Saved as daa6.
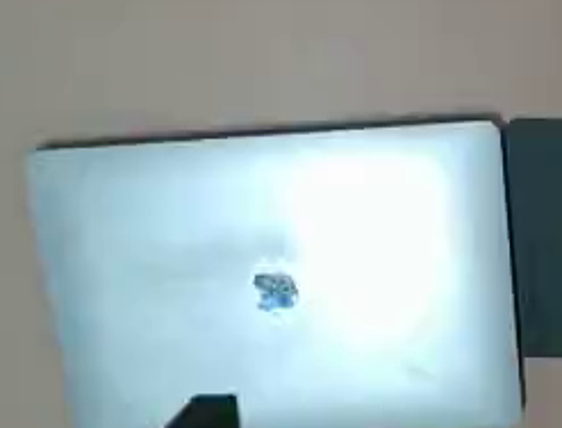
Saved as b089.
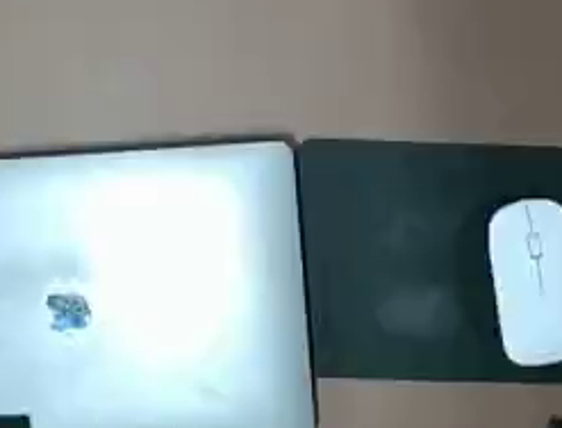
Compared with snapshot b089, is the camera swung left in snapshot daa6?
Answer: Yes.
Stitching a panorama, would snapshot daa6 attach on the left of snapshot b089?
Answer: Yes.
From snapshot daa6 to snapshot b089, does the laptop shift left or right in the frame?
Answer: Left.
